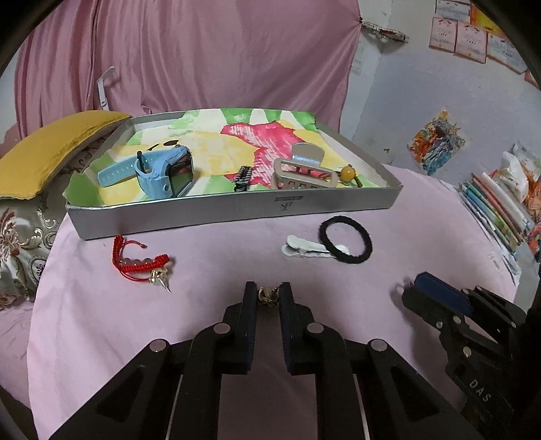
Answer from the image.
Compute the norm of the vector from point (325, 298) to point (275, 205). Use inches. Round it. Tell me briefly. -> The estimated distance from point (275, 205) to point (325, 298) is 3 inches.
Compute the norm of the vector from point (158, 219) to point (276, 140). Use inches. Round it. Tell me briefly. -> The estimated distance from point (276, 140) to point (158, 219) is 10 inches.
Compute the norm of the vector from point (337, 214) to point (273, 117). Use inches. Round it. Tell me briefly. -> The estimated distance from point (273, 117) to point (337, 214) is 10 inches.
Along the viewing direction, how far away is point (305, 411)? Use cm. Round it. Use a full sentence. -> The estimated depth of point (305, 411) from the camera is 8 centimetres.
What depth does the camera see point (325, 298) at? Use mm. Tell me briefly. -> The depth of point (325, 298) is 135 millimetres.
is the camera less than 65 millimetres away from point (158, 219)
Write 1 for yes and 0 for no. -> 0
